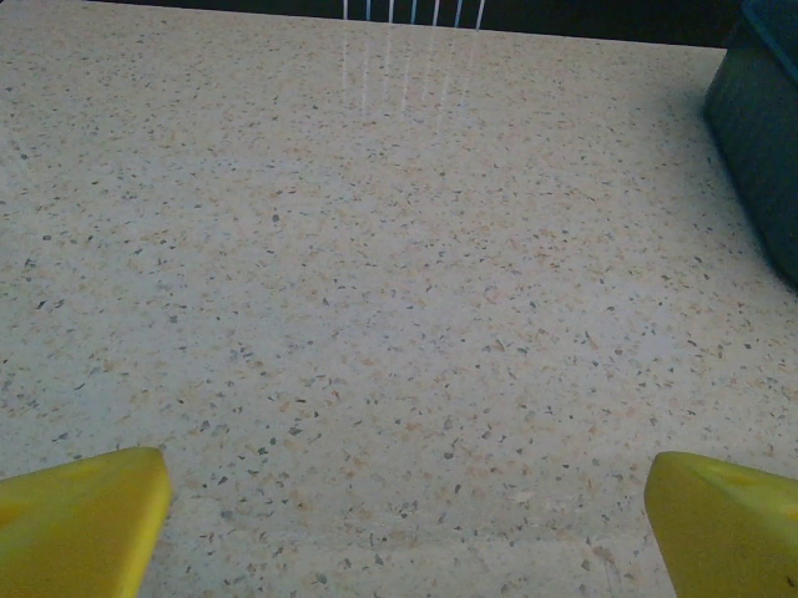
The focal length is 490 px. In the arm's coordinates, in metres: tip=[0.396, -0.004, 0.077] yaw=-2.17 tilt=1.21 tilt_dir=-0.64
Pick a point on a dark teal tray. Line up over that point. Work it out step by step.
Dark teal tray: pixel (752, 99)
Going straight down, the gripper lands at: (381, 563)
Offset right in the picture: about 0.201 m
Offset up in the picture: about 0.236 m
Picture right, in the arm's axes = (cos(yaw), sin(yaw)) = (cos(-2.17), sin(-2.17)) = (-0.564, -0.826)
Picture up, in the arm's axes = (-sin(yaw), cos(yaw)) = (0.826, -0.564)
Move = offset right * picture right + offset up * picture up = 0.201 * (-0.564, -0.826) + 0.236 * (0.826, -0.564) = (0.082, -0.299) m
Goal = tip + move = (0.396, -0.004) + (0.082, -0.299) = (0.478, -0.303) m
Distance to move = sqrt(0.082^2 + (-0.299)^2) = 0.310 m
Lined up before the move (within 0.02 m)? 0.310 >= 0.02, so no
